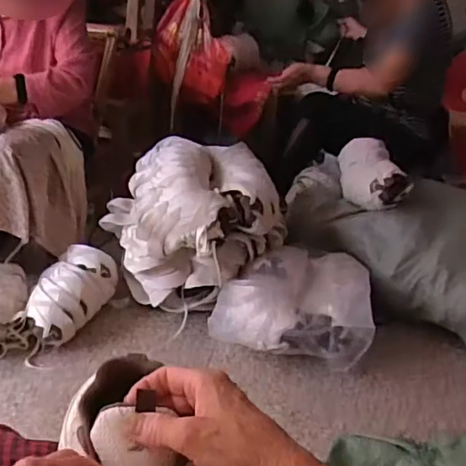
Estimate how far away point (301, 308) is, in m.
1.268
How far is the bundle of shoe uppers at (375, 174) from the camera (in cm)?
153.2
